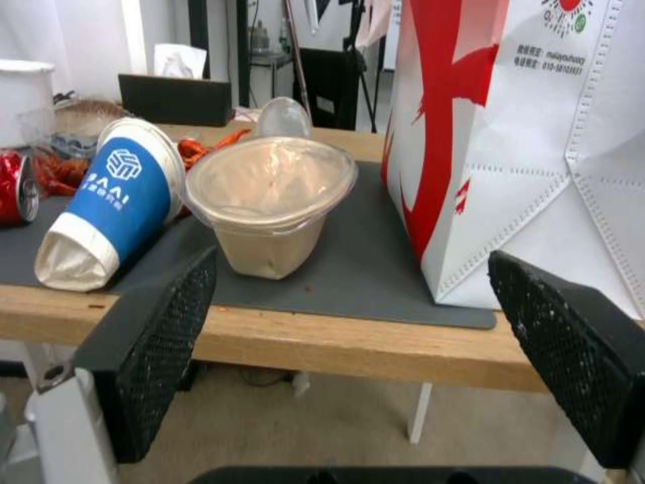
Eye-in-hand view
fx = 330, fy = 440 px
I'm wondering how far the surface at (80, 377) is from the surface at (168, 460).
Roughly 1.173 meters.
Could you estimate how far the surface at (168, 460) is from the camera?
It's roughly 1.029 meters from the lens.
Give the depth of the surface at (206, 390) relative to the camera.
It's roughly 1.224 meters from the lens.
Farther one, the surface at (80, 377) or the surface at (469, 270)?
The surface at (469, 270) is more distant.
